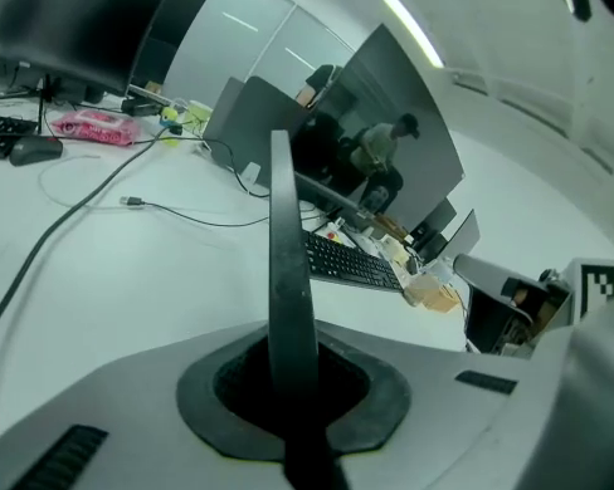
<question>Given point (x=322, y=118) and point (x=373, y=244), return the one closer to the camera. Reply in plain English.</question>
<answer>Of point (x=322, y=118) and point (x=373, y=244), the one in front from the camera's view is point (x=322, y=118).</answer>
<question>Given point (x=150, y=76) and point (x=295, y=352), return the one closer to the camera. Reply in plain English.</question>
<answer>Of point (x=150, y=76) and point (x=295, y=352), the one in front from the camera's view is point (x=295, y=352).</answer>
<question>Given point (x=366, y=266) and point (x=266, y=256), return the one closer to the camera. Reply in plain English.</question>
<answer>Of point (x=366, y=266) and point (x=266, y=256), the one in front from the camera's view is point (x=266, y=256).</answer>
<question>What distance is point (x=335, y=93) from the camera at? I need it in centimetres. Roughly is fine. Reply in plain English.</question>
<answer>Relative to the camera, point (x=335, y=93) sits at a depth of 29 centimetres.</answer>
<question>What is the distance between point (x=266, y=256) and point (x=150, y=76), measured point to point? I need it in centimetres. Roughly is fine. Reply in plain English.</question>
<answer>From point (x=266, y=256) to point (x=150, y=76) it is 73 centimetres.</answer>
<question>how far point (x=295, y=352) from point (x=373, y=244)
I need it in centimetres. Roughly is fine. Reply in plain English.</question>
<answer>The straight-line distance between point (x=295, y=352) and point (x=373, y=244) is 75 centimetres.</answer>
